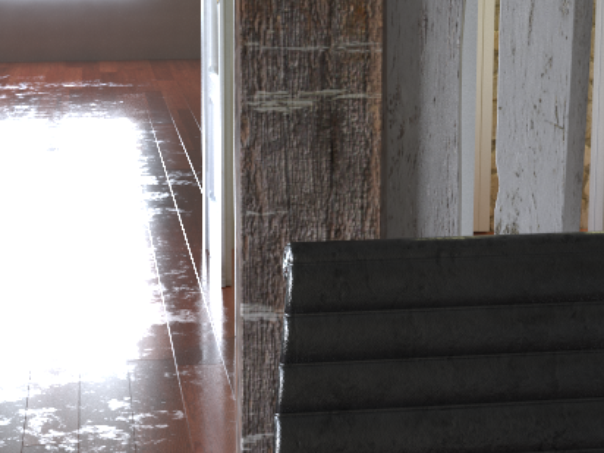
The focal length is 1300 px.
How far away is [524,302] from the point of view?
1394 mm

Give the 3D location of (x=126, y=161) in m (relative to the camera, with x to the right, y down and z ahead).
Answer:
(-0.93, -0.34, 6.89)

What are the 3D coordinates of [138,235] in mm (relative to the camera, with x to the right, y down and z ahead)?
(-681, 35, 5410)

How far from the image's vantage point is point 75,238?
536 cm

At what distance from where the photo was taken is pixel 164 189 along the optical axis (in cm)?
624

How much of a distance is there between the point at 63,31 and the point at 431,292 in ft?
33.2

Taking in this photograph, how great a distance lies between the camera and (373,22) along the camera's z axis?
1.59 meters

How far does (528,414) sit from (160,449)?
6.81ft

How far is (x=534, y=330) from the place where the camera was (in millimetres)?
1395

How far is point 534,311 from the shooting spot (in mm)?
1395

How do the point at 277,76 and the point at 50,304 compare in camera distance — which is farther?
the point at 50,304

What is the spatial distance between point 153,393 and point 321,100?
88.5 inches

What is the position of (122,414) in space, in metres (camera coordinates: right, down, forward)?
(-0.49, 0.51, 3.57)

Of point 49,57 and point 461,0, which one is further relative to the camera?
point 49,57

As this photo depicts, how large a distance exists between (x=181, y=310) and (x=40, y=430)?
106 centimetres

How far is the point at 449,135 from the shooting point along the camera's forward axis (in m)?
1.69

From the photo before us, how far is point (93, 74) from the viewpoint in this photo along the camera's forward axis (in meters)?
10.3

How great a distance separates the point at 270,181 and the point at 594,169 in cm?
288

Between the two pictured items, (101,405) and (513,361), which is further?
(101,405)

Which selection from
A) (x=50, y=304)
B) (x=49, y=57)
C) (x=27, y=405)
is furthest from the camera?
(x=49, y=57)

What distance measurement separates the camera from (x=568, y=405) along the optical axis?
1.41m

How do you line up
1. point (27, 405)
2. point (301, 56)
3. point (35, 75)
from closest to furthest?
1. point (301, 56)
2. point (27, 405)
3. point (35, 75)

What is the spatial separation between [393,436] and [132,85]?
8.51 meters
